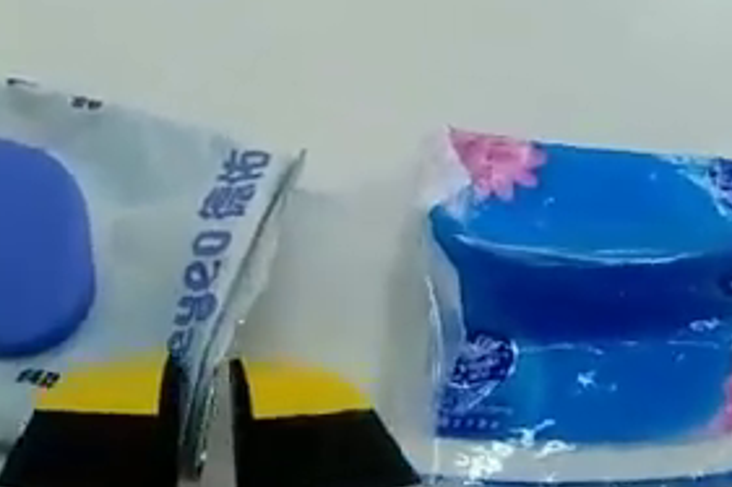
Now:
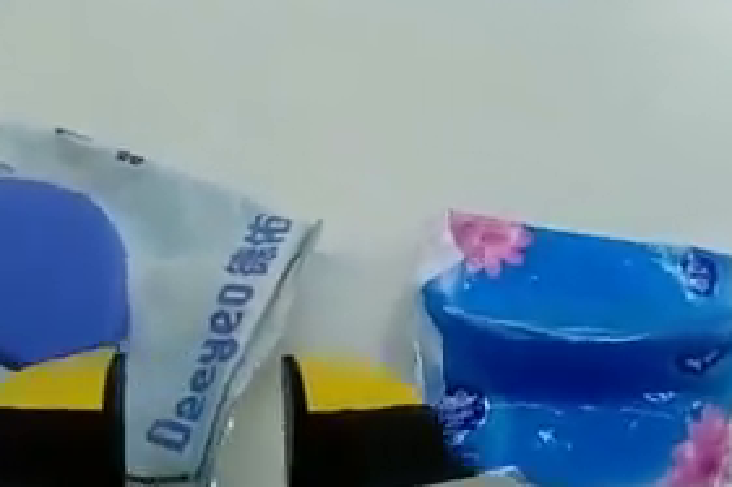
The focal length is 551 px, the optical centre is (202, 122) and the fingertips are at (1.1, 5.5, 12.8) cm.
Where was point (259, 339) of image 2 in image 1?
[239, 293]
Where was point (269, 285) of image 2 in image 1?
[248, 228]
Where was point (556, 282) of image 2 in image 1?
[576, 203]
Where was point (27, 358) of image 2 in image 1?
out of view
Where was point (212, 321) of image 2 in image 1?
[186, 275]
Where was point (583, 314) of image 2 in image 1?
[610, 236]
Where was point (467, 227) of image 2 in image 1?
[471, 146]
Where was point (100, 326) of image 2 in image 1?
[64, 293]
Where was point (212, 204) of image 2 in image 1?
[177, 143]
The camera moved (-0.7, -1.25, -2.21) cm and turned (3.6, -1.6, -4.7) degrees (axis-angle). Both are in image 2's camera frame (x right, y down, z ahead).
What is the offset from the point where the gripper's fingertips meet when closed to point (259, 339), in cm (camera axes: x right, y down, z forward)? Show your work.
In image 1: (239, 293)
Lens distortion: too large to triangulate
Depth by eye ≈ 15.0 cm
Right of the camera ≈ 1.6 cm
Down from the camera ≈ 6.3 cm
From the fingertips = (right, down, depth) - fingertips = (1.6, 6.3, 15.0) - (1.1, 5.5, 12.8) = (0.5, 0.8, 2.2) cm
Between the fingers? no
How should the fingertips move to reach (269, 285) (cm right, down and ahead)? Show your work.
In image 1: (248, 228)
Lens distortion: too large to triangulate
Depth by eye ≈ 16.5 cm
Right of the camera ≈ 2.1 cm
Down from the camera ≈ 5.0 cm
From the fingertips = (right, down, depth) - fingertips = (2.1, 5.0, 16.5) - (1.1, 5.5, 12.8) = (1.0, -0.5, 3.7) cm
Between the fingers? no
